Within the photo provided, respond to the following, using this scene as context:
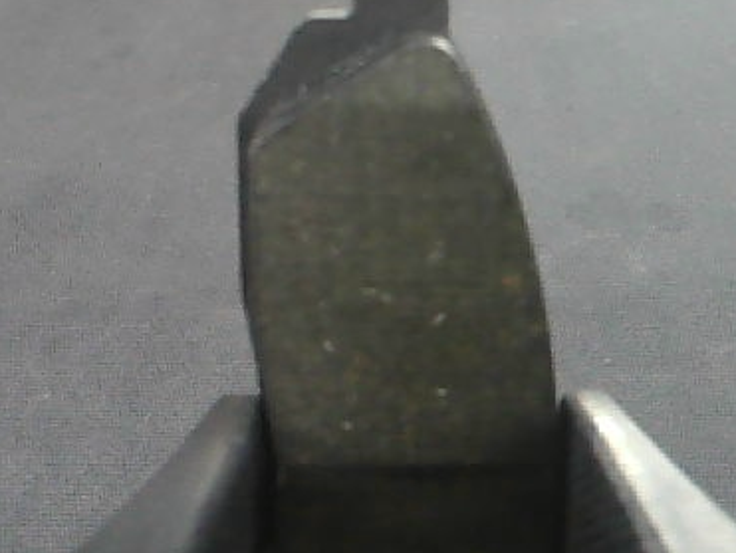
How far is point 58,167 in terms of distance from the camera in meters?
0.583

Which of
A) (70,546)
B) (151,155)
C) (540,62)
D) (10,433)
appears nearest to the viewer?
(70,546)

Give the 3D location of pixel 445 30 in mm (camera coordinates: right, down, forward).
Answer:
(8, -27, 105)

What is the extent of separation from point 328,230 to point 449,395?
0.024 m

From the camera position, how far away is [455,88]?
0.342 ft

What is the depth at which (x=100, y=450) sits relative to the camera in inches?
16.27

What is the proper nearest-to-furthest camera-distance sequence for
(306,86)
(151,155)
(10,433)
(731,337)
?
(306,86) < (10,433) < (731,337) < (151,155)

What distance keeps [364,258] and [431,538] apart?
0.116ft

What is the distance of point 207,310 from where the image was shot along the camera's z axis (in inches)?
18.99

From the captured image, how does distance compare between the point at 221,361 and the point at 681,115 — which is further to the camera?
the point at 681,115

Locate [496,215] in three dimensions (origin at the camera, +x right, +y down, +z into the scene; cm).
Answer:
(1.4, -0.7, 10.9)

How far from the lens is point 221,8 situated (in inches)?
30.39

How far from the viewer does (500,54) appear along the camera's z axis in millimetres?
714

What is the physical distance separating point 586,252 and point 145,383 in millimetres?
235

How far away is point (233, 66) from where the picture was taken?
0.690 meters

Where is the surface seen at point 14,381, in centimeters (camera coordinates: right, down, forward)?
(-15.4, 4.6, 44.4)

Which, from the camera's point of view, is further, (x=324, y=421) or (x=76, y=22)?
(x=76, y=22)

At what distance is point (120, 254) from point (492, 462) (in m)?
0.426

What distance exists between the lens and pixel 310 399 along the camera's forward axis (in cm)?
11.5

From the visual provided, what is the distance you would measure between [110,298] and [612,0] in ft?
1.662

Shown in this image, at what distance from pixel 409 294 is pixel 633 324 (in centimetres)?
38.5

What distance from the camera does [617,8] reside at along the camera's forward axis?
2.565 feet

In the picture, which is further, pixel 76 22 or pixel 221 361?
pixel 76 22
